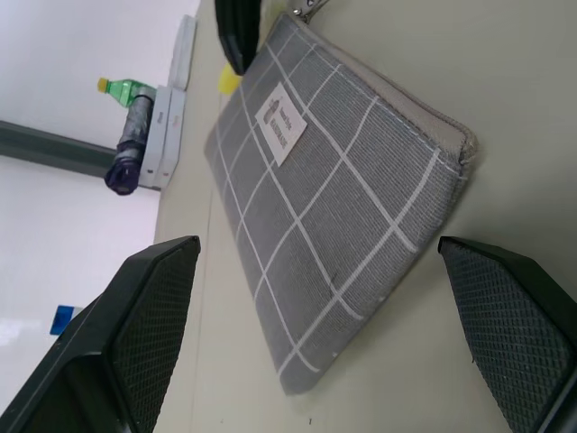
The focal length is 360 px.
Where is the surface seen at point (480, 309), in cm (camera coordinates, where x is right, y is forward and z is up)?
(4.4, 8.2, -2.1)

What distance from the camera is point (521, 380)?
0.068 meters

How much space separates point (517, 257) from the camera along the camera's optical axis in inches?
3.10

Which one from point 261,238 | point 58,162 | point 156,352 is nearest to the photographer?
point 156,352

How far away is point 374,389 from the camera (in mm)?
123

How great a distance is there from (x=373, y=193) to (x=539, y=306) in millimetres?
66

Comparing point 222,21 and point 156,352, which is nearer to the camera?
point 156,352

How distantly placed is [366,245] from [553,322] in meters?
0.065

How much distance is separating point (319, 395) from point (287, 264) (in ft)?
0.185

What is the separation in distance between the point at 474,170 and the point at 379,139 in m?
0.035

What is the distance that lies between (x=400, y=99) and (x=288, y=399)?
0.140 metres

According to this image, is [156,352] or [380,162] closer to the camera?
[156,352]

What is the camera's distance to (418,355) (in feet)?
0.356

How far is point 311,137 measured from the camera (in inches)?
6.46

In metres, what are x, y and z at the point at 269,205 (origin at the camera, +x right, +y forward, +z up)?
(-0.009, 0.186, 0.007)

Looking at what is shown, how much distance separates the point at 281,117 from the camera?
19.2 cm

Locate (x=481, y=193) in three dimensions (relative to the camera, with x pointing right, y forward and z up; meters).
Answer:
(0.054, 0.100, 0.007)

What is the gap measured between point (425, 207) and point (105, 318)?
0.088 meters

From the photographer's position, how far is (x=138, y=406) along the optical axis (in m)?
0.064

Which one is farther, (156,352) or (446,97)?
(446,97)

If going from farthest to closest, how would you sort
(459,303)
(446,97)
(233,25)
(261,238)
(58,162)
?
(58,162) → (233,25) → (261,238) → (446,97) → (459,303)

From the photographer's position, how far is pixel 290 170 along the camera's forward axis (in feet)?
0.572

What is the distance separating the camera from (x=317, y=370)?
0.143 meters
